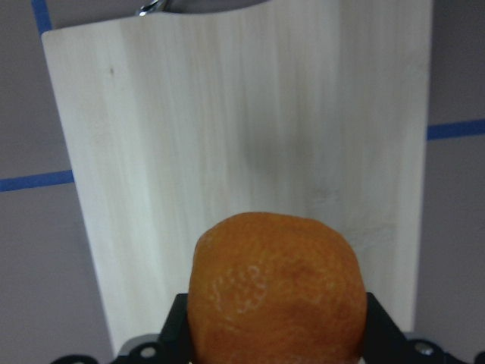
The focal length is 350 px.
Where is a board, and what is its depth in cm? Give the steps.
Location: (226, 129)
Endpoints: (76, 186), (423, 158)
Size in the image = sqrt((423 - 76)**2 + (186 - 158)**2) = 348 px
Physical size ~ 24.4 cm
Depth = focal length * physical size / size in the image = 350 * 24.4 / 348 = 24.5 cm
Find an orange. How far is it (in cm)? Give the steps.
Location: (276, 292)
Endpoints: (189, 288), (364, 288)
Size in the image = 364 - 189 = 175 px
Physical size ~ 7.4 cm
Depth = focal length * physical size / size in the image = 350 * 7.4 / 175 = 14.8 cm
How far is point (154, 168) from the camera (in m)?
0.249
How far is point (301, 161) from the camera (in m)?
0.239
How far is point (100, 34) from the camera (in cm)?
22.7
